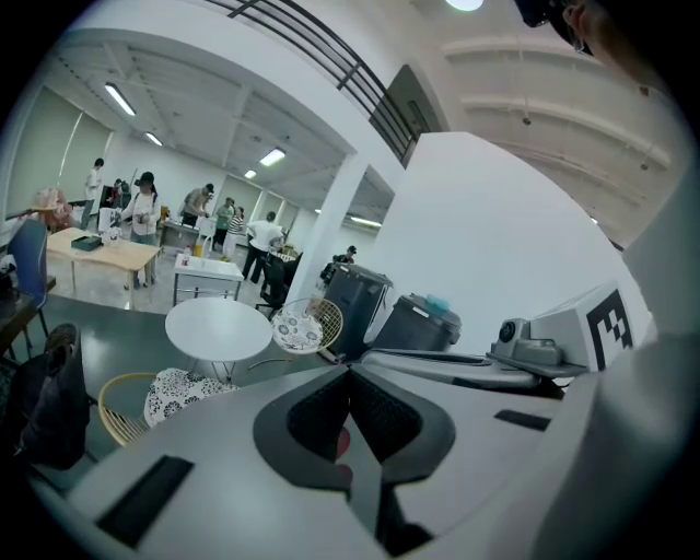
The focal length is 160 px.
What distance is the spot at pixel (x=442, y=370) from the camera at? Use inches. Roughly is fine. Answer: The depth is 3in.
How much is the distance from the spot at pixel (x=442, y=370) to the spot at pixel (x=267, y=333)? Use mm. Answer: approx 973mm
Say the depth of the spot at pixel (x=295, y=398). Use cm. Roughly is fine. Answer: About 6cm from the camera.
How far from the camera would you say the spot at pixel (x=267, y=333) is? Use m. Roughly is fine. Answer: About 0.86m.
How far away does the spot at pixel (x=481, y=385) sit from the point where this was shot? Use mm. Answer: Approximately 59mm.
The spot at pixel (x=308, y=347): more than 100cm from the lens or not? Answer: yes
